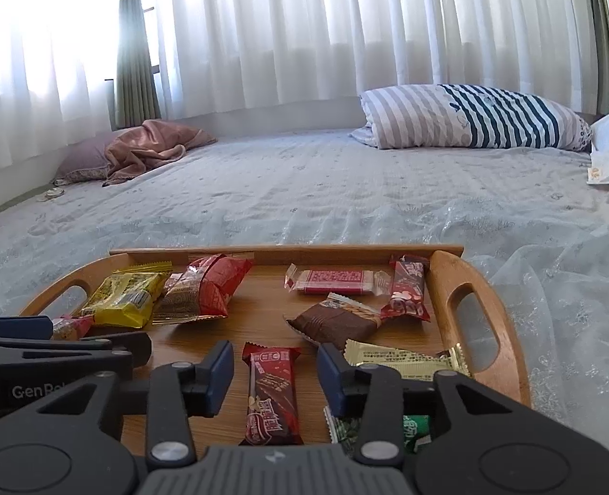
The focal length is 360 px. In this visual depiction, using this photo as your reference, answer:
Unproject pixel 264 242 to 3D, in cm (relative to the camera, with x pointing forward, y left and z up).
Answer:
(41.5, 4.6, 0.6)

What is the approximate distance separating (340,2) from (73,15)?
1170 mm

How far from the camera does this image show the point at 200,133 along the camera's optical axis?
5.008 feet

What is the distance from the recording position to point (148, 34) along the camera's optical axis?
1432mm

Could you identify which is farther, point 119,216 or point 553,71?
point 553,71

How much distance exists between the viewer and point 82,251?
41.2cm

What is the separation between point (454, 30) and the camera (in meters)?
1.277

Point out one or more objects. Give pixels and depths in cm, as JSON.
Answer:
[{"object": "brown wafer packet", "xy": [336, 323], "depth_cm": 22.8}, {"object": "red chocolate bar", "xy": [272, 396], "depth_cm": 17.4}, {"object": "cream packet", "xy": [406, 357], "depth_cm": 19.7}]

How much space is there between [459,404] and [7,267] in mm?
598

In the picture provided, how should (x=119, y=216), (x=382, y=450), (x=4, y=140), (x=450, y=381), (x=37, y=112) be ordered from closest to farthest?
(x=382, y=450) < (x=450, y=381) < (x=119, y=216) < (x=4, y=140) < (x=37, y=112)

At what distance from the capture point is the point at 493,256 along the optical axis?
316 mm

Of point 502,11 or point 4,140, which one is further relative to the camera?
point 502,11

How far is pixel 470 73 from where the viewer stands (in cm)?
135.9

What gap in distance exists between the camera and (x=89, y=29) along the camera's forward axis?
117.4 centimetres

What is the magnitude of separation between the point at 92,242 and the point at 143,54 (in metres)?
1.407

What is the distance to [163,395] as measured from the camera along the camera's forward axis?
0.074 meters

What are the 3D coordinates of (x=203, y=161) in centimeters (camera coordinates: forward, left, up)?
(111.3, 32.5, 28.4)

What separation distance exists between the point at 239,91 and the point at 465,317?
1601mm
